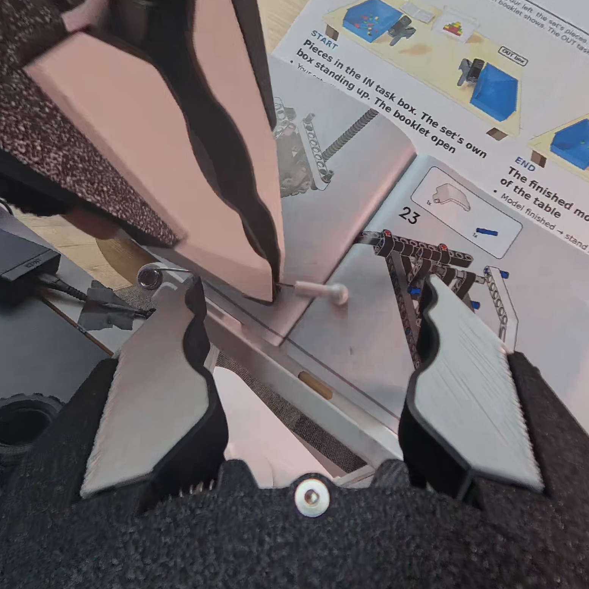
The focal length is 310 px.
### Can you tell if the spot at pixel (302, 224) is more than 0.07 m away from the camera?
yep

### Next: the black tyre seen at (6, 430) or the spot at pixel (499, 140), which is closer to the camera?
Going with the spot at pixel (499, 140).

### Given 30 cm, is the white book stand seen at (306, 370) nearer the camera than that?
yep

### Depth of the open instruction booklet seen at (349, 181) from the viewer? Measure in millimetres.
About 150 mm.

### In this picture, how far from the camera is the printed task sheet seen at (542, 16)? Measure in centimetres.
Around 16.0 cm.

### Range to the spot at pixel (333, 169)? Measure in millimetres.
Somewhere near 150 mm.

